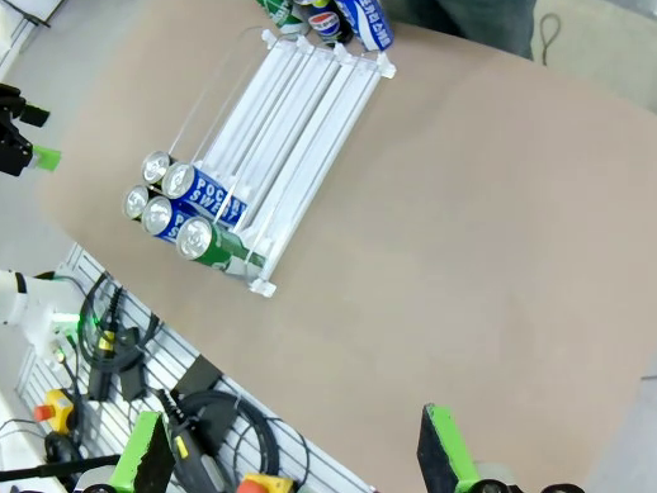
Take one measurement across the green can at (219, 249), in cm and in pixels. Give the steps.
True span ~ 4.7 cm
Endpoints: (211, 267), (229, 232)
Span in the image = sqrt((229 - 211)**2 + (267 - 232)**2) = 39 px
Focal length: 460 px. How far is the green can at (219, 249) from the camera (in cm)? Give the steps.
Depth = focal length * true span / span in the image = 460 * 4.7 / 39 = 55.4 cm
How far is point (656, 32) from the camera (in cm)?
120.5
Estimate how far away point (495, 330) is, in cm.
50.2
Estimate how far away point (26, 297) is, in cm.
85.5
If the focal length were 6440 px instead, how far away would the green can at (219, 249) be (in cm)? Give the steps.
Depth = focal length * true span / span in the image = 6440 * 4.7 / 39 = 776.1 cm
